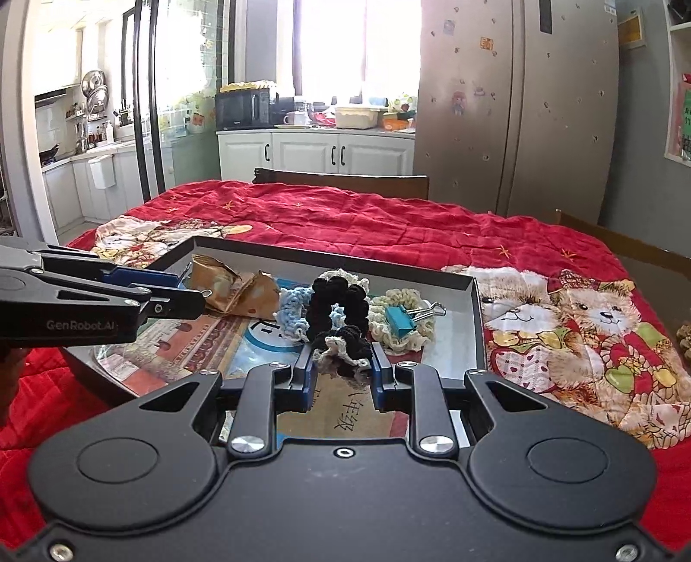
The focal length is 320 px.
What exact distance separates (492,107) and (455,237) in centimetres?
99.0

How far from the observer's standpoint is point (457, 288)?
291mm

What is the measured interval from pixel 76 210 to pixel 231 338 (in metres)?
3.798

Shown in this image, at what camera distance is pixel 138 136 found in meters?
1.476

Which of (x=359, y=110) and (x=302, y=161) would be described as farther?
(x=302, y=161)

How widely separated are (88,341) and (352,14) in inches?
95.68

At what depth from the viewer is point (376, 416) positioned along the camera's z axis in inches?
7.60

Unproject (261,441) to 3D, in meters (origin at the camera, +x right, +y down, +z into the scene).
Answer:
(-0.016, 0.034, 0.056)

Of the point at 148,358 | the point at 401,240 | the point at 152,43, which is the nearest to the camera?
the point at 148,358

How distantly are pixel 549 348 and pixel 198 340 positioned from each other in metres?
0.308

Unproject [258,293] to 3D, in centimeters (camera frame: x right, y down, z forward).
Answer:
(-7.2, 1.8, 26.8)

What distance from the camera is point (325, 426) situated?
0.608 feet

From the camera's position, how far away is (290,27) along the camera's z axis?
6.044ft

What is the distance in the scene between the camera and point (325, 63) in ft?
6.421

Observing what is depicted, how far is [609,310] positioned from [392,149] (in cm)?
154.6

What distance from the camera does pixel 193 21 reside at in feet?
5.068

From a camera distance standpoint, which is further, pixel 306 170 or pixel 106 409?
pixel 306 170

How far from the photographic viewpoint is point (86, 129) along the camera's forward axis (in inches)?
100.33

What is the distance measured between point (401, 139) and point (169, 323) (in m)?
1.621

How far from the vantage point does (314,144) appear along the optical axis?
1.785 m

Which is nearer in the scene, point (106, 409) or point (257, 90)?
point (106, 409)

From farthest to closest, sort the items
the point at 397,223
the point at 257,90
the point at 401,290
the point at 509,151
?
the point at 257,90
the point at 509,151
the point at 397,223
the point at 401,290

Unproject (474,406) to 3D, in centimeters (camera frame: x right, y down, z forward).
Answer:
(3.5, 3.6, 7.5)
